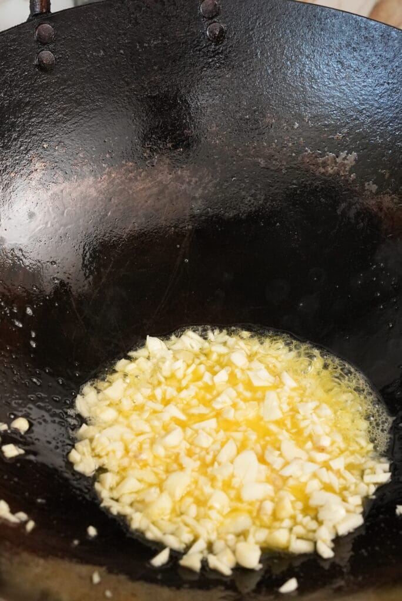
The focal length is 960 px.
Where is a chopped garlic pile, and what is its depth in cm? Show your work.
Position in the image: (232, 445)
Edge pixels: (78, 431), (386, 462)
Size in pixels = sqrt((386 - 78)^2 + (462 - 431)^2) = 310 px
True size: about 14.5 cm
Distance = focal length * true size / size in pixels = 960 * 14.5 / 310 = 44.9 cm
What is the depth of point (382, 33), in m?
0.512
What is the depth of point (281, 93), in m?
0.539
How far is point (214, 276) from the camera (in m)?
0.536
